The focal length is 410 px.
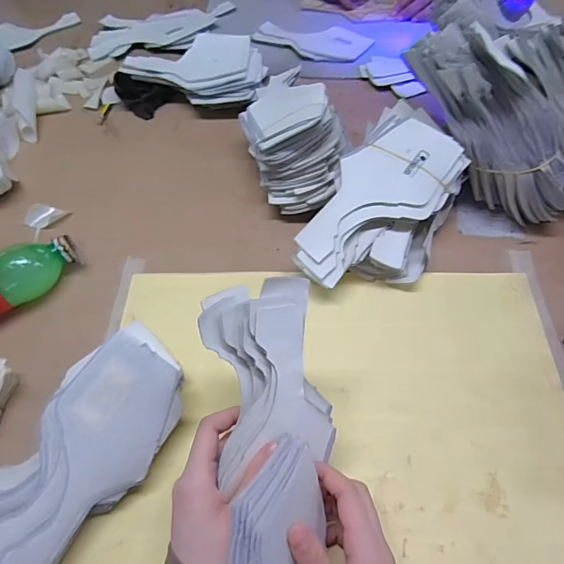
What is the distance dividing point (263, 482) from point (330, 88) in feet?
1.873

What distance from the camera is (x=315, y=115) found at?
1.477 feet

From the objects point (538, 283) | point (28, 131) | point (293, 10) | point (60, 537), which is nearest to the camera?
point (60, 537)

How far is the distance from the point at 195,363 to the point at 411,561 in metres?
0.252

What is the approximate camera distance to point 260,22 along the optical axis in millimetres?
727

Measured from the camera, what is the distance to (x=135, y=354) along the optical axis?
362 millimetres

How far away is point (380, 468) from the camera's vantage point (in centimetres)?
36.4

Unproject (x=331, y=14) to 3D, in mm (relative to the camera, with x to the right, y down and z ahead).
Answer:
(88, -480, 740)

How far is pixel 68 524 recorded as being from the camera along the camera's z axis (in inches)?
12.59

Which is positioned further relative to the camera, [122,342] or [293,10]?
[293,10]

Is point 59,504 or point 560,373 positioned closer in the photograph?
point 59,504

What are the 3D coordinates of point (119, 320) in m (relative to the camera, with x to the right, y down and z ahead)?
(-0.175, 0.042, 0.446)

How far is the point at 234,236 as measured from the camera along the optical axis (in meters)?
0.509

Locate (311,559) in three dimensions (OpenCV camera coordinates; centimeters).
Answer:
(1.9, 17.7, 26.2)

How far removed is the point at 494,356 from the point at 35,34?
838 millimetres

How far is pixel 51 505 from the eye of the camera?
323mm

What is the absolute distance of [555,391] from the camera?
0.389 meters

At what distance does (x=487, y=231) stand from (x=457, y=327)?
136mm

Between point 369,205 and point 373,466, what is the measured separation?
249mm

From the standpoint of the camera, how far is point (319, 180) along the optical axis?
473mm

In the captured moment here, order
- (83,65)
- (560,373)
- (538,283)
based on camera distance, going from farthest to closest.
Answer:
(83,65) > (538,283) > (560,373)

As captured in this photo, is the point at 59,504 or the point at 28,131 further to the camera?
the point at 28,131

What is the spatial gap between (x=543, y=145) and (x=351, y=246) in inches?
8.45
